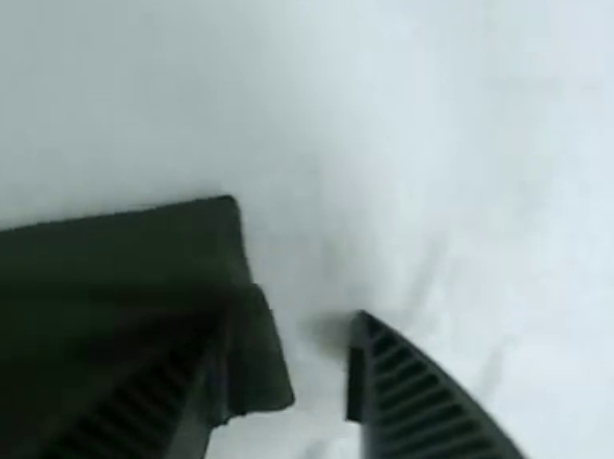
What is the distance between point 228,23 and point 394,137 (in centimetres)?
3.5

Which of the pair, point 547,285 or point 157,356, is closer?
point 157,356

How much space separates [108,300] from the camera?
132 millimetres

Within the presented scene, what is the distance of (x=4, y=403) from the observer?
0.135 m

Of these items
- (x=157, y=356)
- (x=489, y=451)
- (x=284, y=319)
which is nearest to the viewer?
(x=489, y=451)

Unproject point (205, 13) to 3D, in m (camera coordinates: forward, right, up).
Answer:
(0.121, -0.017, 0.036)

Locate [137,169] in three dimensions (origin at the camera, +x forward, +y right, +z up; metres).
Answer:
(0.129, -0.030, 0.011)

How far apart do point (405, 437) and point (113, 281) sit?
0.061 meters

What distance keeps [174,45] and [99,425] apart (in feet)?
0.206

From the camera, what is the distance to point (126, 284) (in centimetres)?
13.2

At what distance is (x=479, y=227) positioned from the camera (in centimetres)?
13.9

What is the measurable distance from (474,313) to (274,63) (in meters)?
0.063

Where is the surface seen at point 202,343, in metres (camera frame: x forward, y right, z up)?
(0.124, -0.018, -0.020)

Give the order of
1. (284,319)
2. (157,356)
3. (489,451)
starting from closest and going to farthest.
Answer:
1. (489,451)
2. (157,356)
3. (284,319)

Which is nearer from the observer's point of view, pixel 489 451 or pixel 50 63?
pixel 489 451

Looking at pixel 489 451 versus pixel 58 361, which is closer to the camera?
pixel 489 451

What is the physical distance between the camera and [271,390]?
146 mm

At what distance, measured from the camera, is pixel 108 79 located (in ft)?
0.406

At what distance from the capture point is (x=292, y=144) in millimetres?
129

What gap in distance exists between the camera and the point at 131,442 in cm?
9.8

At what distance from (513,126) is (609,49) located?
21mm

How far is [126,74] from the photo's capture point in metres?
0.124
